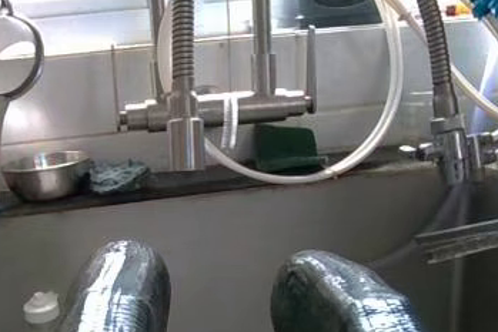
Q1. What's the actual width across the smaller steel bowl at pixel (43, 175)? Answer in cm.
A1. 7.5 centimeters

